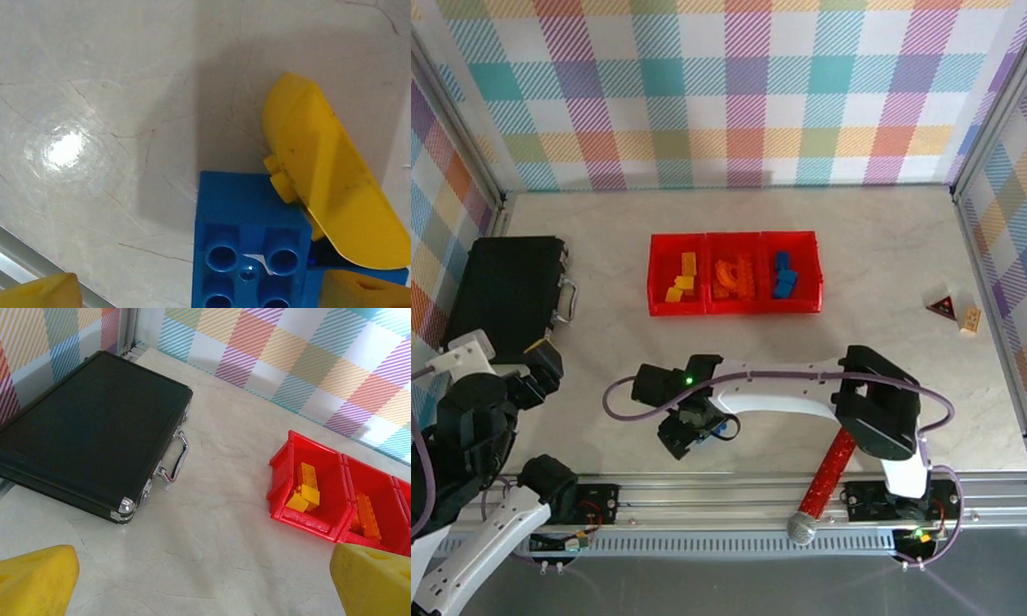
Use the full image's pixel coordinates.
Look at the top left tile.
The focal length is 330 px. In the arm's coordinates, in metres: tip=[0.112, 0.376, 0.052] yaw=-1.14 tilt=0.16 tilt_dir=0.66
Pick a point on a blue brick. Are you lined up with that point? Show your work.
Blue brick: at (248, 253)
Spot straight below the gripper: (200, 282)
Gap right in the image ≈ 0.014 m
Gap up in the image ≈ 0.010 m
Image right, in the arm's axes = (cos(yaw), sin(yaw)) = (cos(-1.14), sin(-1.14)) = (0.418, -0.909)
Image up, in the arm's axes = (-sin(yaw), cos(yaw)) = (0.909, 0.418)
Move = gap right * image right + gap up * image up = 0.014 * (0.418, -0.909) + 0.010 * (0.909, 0.418) = (0.015, -0.009) m
Target = tip + move = (0.112, 0.376) + (0.015, -0.009) = (0.127, 0.367) m
Distance to move = sqrt(0.015^2 + (-0.009)^2) = 0.017 m
Lined up (within 0.02 m)? 0.017 < 0.02, so yes
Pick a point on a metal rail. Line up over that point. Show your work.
Metal rail: at (14, 257)
Spot straight below the gripper: (200, 282)
Gap right in the image ≈ -0.082 m
Gap up in the image ≈ -0.017 m (measured parallel to the ground, though from here the point appears above the landing spot)
Image right, in the arm's axes = (cos(yaw), sin(yaw)) = (cos(-1.14), sin(-1.14)) = (0.418, -0.909)
Image up, in the arm's axes = (-sin(yaw), cos(yaw)) = (0.909, 0.418)
Move = gap right * image right + gap up * image up = -0.082 * (0.418, -0.909) + (-0.017) * (0.909, 0.418) = (-0.050, 0.067) m
Target = tip + move = (0.112, 0.376) + (-0.050, 0.067) = (0.062, 0.443) m
Distance to move = sqrt((-0.050)^2 + 0.067^2) = 0.084 m
Already lined up (within 0.02 m)? 0.084 >= 0.02, so no
